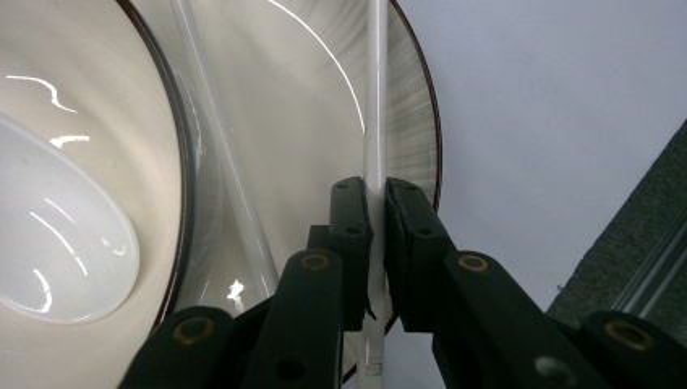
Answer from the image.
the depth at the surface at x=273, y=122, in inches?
5.0 in.
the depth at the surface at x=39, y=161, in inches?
3.7 in.
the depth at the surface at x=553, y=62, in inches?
5.8 in.
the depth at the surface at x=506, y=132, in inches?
5.7 in.
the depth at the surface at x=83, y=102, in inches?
4.3 in.
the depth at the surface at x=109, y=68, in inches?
4.0 in.
